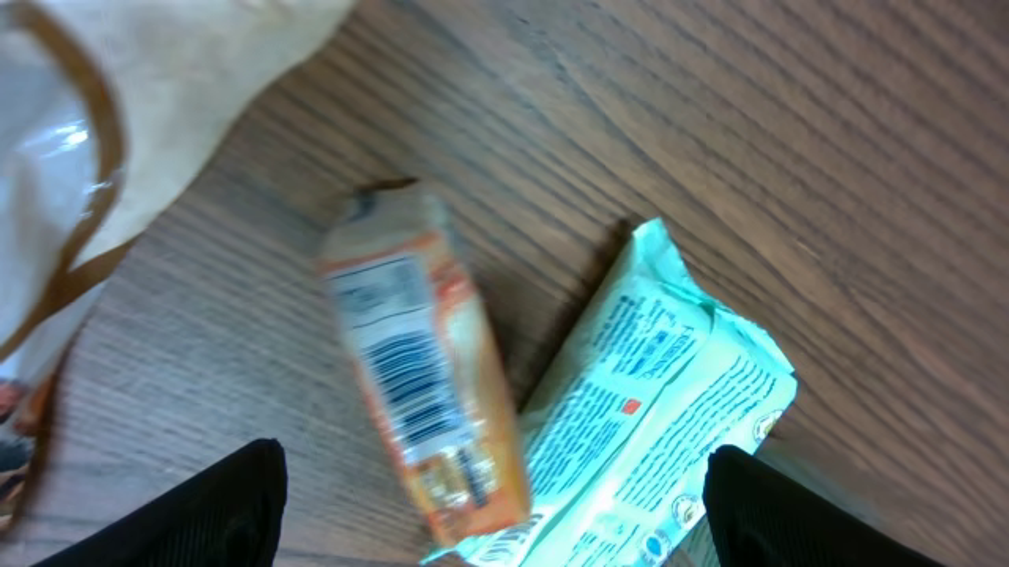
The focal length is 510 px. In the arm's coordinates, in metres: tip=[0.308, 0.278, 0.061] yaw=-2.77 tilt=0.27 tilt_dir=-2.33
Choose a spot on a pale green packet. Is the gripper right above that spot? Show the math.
Pale green packet: pixel (667, 386)
Where the gripper would land: (487, 437)
Error right in the image ≈ 0.061 m
Error up in the image ≈ -0.012 m, ignoring height (the point only appears above the landing spot because of the viewpoint)
Image right, in the arm's axes = (cos(yaw), sin(yaw)) = (cos(-2.77), sin(-2.77)) = (-0.932, -0.363)
Image up, in the arm's axes = (-sin(yaw), cos(yaw)) = (0.363, -0.932)
Move = error right · image right + error up · image up = 0.061 · (-0.932, -0.363) + (-0.012) · (0.363, -0.932) = (-0.061, -0.011) m
Goal = tip + move = (0.308, 0.278) + (-0.061, -0.011) = (0.247, 0.267) m
Length of the move = √((-0.061)² + (-0.011)²) = 0.062 m
Lined up (within 0.02 m)? 0.062 ≥ 0.02, so no
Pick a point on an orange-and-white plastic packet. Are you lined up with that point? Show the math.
Orange-and-white plastic packet: pixel (412, 320)
Where the gripper would land: (487, 437)
Error right in the image ≈ -0.013 m
Error up in the image ≈ 0.027 m
Image right, in the arm's axes = (cos(yaw), sin(yaw)) = (cos(-2.77), sin(-2.77)) = (-0.932, -0.363)
Image up, in the arm's axes = (-sin(yaw), cos(yaw)) = (0.363, -0.932)
Move = error right · image right + error up · image up = -0.013 · (-0.932, -0.363) + 0.027 · (0.363, -0.932) = (0.022, -0.020) m
Goal = tip + move = (0.308, 0.278) + (0.022, -0.020) = (0.330, 0.258) m
Length of the move = √(0.022² + (-0.020)²) = 0.030 m
Lined up (within 0.02 m)? 0.030 ≥ 0.02, so no
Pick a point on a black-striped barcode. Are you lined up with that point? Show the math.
Black-striped barcode: pixel (407, 364)
Where the gripper would land: (487, 437)
Error right in the image ≈ -0.015 m
Error up in the image ≈ 0.018 m
Image right, in the arm's axes = (cos(yaw), sin(yaw)) = (cos(-2.77), sin(-2.77)) = (-0.932, -0.363)
Image up, in the arm's axes = (-sin(yaw), cos(yaw)) = (0.363, -0.932)
Move = error right · image right + error up · image up = -0.015 · (-0.932, -0.363) + 0.018 · (0.363, -0.932) = (0.021, -0.011) m
Goal = tip + move = (0.308, 0.278) + (0.021, -0.011) = (0.329, 0.267) m
Length of the move = √(0.021² + (-0.011)²) = 0.024 m
Lined up (within 0.02 m)? 0.024 ≥ 0.02, so no
